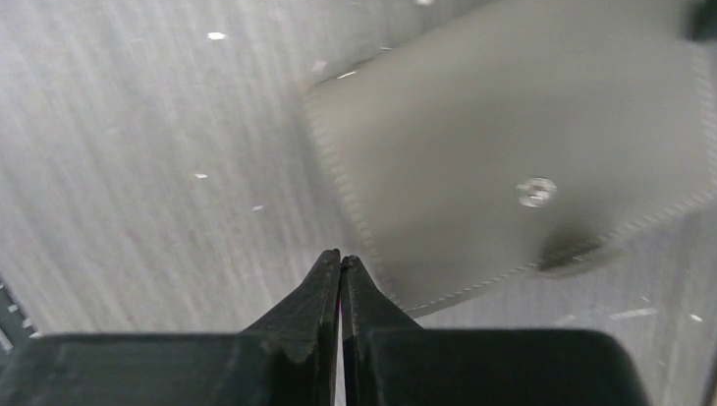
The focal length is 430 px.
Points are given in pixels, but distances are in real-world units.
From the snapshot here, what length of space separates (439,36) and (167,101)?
9.1 centimetres

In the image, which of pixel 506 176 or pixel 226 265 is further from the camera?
pixel 226 265

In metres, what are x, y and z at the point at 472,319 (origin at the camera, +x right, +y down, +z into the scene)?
(0.048, 0.049, 0.179)

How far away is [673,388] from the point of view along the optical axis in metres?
0.194

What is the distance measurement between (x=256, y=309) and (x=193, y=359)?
156mm

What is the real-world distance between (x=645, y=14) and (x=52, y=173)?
203 millimetres

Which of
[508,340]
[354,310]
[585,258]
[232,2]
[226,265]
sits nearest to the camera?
[508,340]

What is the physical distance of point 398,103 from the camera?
0.435 feet

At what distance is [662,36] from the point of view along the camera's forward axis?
12.4 centimetres

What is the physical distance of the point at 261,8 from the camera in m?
0.127

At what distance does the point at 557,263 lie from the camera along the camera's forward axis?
14.8 cm

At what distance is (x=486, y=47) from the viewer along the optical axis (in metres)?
0.126

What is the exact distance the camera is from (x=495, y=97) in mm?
131

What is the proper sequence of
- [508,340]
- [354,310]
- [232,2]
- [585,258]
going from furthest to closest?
1. [585,258]
2. [232,2]
3. [354,310]
4. [508,340]

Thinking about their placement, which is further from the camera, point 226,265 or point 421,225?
point 226,265

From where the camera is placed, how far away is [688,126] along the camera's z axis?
0.136 meters

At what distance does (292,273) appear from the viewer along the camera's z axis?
172 mm

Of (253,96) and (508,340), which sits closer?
(508,340)

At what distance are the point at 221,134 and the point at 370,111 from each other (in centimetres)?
5.3

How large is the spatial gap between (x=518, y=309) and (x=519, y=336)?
0.154 m

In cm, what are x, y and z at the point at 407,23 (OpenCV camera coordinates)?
(1.4, -5.4, 12.8)

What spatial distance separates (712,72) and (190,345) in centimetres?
16.3

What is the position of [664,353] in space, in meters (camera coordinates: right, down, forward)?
(0.132, 0.065, 0.184)
